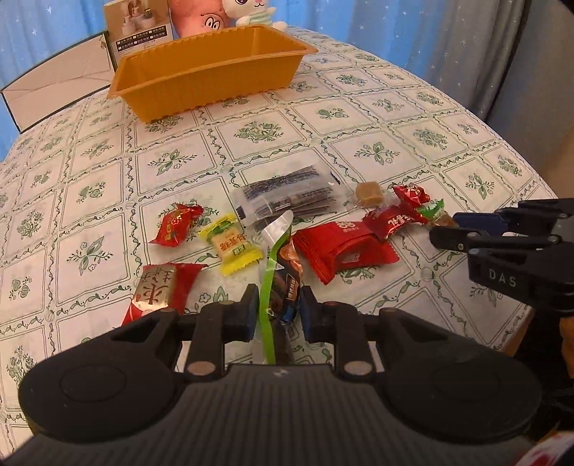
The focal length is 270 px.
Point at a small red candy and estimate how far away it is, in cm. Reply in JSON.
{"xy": [333, 248], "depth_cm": 17.5}
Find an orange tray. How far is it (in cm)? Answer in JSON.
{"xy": [170, 78], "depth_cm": 25.5}
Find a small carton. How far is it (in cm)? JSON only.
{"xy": [138, 24], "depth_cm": 37.2}
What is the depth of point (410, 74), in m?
0.431
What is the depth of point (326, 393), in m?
0.051
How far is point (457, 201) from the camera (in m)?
0.233
